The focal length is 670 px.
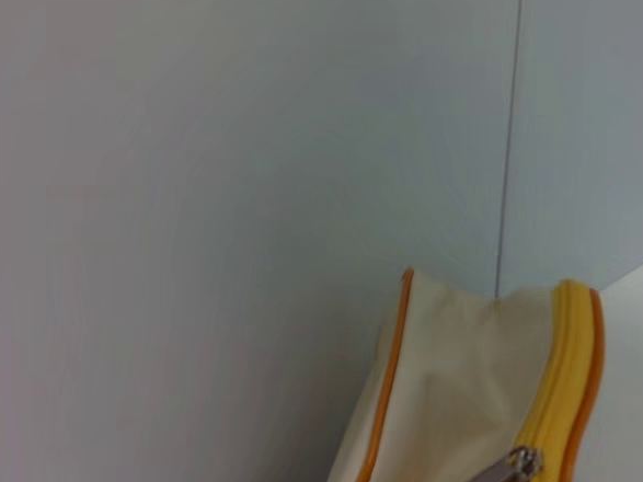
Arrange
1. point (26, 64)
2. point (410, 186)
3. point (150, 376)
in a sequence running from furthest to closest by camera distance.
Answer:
point (410, 186) → point (150, 376) → point (26, 64)

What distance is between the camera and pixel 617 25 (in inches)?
18.53

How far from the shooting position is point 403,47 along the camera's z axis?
34.6 cm

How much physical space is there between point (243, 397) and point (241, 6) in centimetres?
18.9

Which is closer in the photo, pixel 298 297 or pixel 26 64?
pixel 26 64

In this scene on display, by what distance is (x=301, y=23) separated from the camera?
30.1 cm

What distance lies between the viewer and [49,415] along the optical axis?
279 mm

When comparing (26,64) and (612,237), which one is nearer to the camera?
(26,64)

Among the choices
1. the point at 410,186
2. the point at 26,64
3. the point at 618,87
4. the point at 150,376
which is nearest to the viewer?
the point at 26,64

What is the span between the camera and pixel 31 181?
0.248 meters

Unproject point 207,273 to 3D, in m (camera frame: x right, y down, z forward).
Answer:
(-0.053, 0.015, 0.307)

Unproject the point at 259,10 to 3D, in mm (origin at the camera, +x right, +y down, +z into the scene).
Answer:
(-27, -98, 285)

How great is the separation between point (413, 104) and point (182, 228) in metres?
0.148

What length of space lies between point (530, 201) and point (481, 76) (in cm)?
11.0

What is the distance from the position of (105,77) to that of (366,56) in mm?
133

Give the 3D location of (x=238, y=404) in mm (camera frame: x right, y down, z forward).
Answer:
(-43, 84, 342)

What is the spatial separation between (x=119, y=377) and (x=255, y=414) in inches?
3.33

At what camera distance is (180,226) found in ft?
0.957

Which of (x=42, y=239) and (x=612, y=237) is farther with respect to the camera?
(x=612, y=237)

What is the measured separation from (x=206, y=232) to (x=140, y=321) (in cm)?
4.8

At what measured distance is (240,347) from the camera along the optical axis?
0.333 meters

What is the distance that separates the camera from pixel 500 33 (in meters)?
0.392

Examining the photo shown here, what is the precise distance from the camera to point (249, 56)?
0.948 ft
